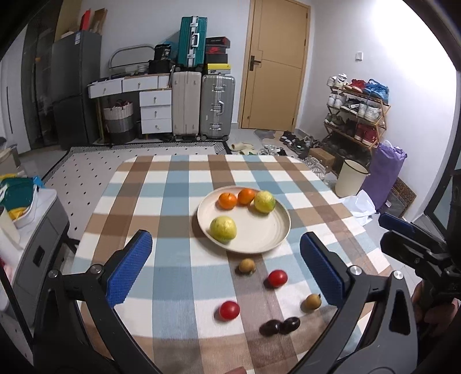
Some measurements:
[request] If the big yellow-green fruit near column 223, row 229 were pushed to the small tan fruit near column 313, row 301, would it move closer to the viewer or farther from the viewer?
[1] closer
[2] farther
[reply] 1
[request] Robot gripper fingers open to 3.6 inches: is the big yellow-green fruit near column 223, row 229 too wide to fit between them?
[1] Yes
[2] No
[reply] 2
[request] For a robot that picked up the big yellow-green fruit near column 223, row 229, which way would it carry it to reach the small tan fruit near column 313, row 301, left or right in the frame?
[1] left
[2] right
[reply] 2
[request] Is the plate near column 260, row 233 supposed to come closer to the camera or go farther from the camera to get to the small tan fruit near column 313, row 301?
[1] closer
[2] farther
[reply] 1
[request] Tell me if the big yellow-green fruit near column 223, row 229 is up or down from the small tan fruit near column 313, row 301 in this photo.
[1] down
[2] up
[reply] 2
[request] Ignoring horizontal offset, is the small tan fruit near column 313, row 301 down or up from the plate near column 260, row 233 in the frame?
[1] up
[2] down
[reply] 2
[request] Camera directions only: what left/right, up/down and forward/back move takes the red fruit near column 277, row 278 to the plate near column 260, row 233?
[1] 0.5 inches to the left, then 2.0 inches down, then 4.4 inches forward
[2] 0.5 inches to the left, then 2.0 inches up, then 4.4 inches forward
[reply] 2
